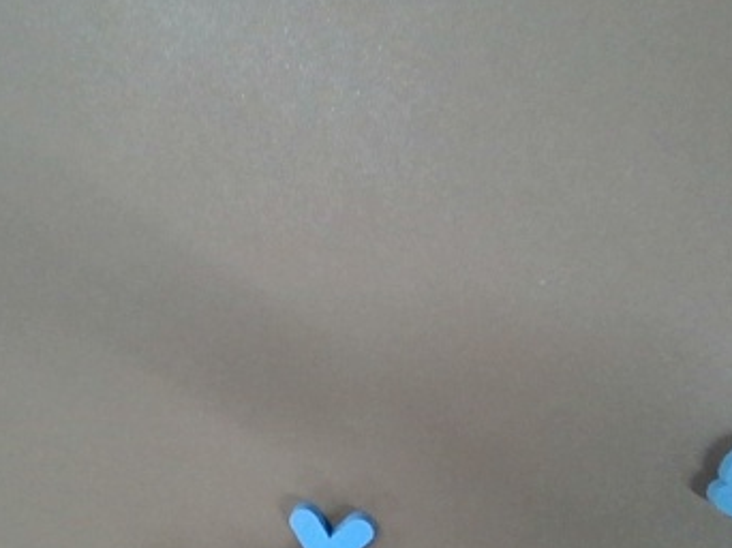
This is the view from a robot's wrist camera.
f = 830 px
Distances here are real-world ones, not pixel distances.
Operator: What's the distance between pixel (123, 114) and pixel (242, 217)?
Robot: 4.7 cm
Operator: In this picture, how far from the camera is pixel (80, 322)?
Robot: 25.4 cm
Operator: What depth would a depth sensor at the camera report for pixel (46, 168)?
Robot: 25.2 cm
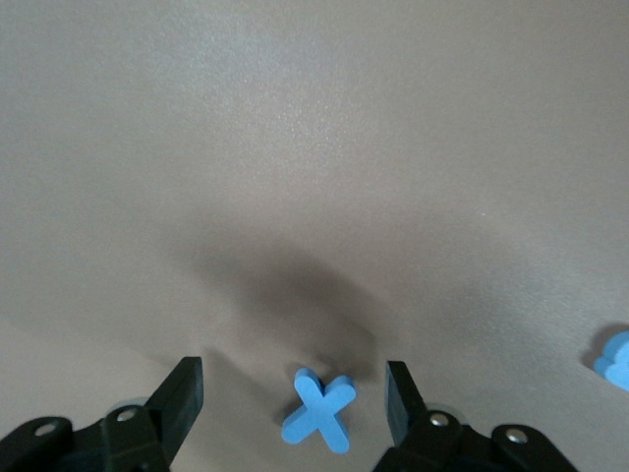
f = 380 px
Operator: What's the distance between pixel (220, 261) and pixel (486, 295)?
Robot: 11.1 cm
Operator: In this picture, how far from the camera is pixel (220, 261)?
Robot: 16.0 cm
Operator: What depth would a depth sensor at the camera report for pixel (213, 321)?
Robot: 16.3 cm
